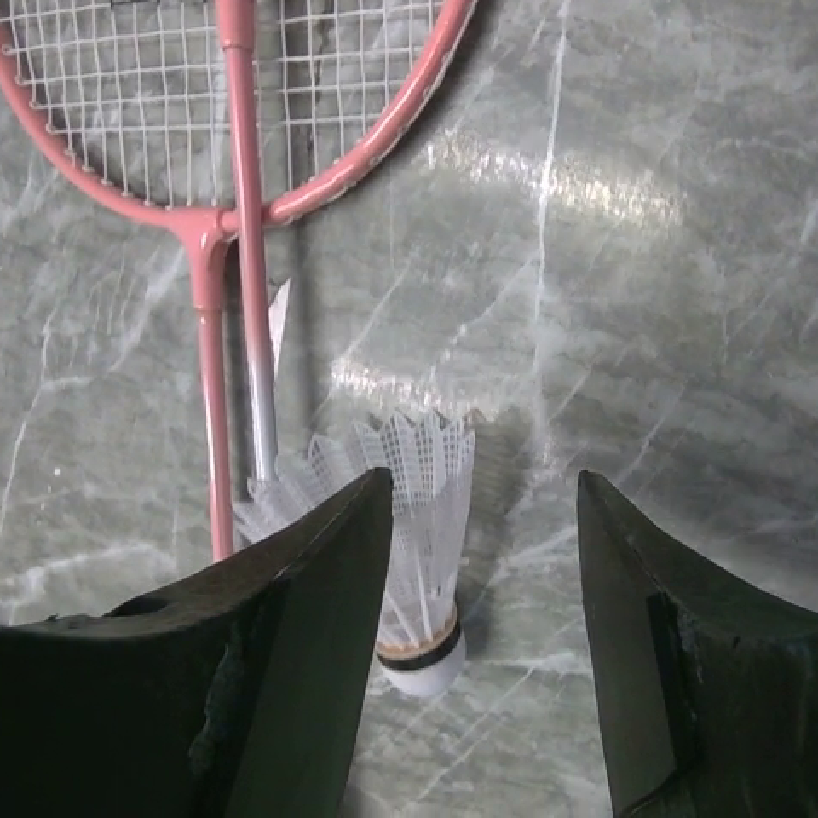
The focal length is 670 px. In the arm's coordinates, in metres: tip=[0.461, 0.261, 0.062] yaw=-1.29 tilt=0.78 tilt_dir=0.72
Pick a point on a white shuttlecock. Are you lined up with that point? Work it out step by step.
White shuttlecock: pixel (426, 452)
Where the gripper would land if lowered straight down: (545, 446)
Error right in the image ≈ -0.036 m
Error up in the image ≈ -0.004 m
Image right, in the arm's axes = (cos(yaw), sin(yaw)) = (cos(-1.29), sin(-1.29)) = (0.277, -0.961)
Image up, in the arm's axes = (-sin(yaw), cos(yaw)) = (0.961, 0.277)
Move = error right · image right + error up · image up = -0.036 · (0.277, -0.961) + (-0.004) · (0.961, 0.277) = (-0.014, 0.033) m
Goal = tip + move = (0.461, 0.261) + (-0.014, 0.033) = (0.447, 0.294) m
Length of the move = √((-0.014)² + 0.033²) = 0.036 m
Lined up (within 0.02 m)? 0.036 ≥ 0.02, so no
